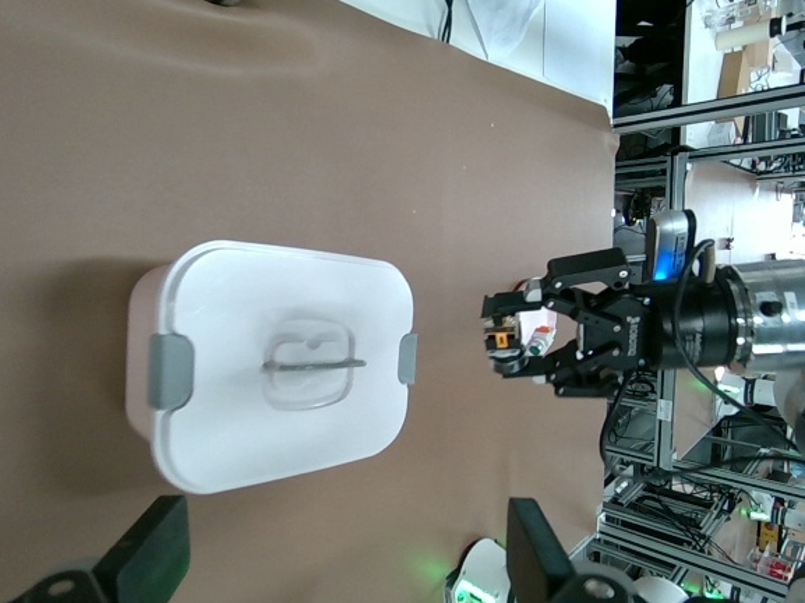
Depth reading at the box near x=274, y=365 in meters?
~0.542 m

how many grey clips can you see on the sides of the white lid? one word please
two

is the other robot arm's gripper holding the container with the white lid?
no, it's not touching it

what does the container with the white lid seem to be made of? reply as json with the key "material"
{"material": "plastic"}

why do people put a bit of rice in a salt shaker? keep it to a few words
to absorb moisture and stop clumping

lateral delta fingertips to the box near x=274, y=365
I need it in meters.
Left 0.098 m

